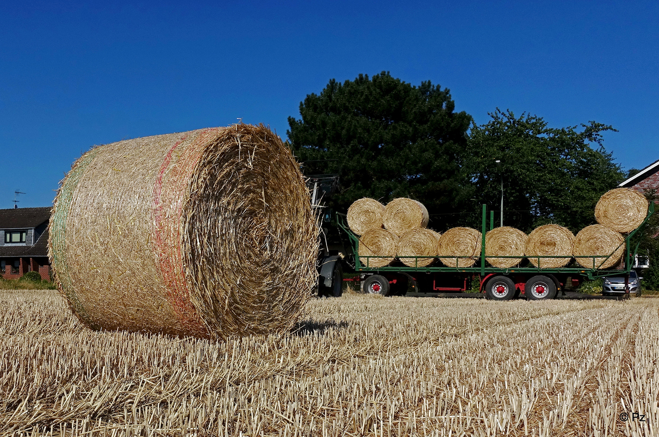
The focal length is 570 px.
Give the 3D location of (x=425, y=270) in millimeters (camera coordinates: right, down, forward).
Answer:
(2725, 1474, 16141)

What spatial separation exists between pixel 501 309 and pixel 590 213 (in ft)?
54.3

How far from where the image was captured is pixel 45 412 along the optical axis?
3266 mm

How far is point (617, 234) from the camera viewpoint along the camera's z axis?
14227mm

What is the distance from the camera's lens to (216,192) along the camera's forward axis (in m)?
6.01

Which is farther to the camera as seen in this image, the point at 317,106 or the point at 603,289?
the point at 317,106

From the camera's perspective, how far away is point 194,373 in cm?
432

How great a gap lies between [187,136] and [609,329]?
19.7ft

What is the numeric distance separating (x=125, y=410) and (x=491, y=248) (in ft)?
44.8

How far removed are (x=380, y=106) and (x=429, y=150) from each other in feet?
11.2

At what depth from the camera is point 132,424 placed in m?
3.17

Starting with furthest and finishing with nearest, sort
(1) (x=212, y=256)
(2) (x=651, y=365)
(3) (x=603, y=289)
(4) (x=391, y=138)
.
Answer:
1. (4) (x=391, y=138)
2. (3) (x=603, y=289)
3. (1) (x=212, y=256)
4. (2) (x=651, y=365)

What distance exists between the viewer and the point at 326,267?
47.3 ft

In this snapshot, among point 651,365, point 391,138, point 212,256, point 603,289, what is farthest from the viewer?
point 391,138

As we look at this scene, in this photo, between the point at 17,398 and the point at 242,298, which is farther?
the point at 242,298

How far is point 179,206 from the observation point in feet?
17.9

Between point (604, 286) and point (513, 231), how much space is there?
4383mm

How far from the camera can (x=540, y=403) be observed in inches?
149

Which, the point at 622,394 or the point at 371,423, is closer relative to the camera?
the point at 371,423

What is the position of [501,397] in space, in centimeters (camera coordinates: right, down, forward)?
(119, 123, 392)

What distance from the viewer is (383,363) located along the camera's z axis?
4.94 metres

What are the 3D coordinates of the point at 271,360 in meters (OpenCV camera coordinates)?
(-0.51, 1.25, 5.01)

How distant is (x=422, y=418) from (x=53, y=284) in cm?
1780
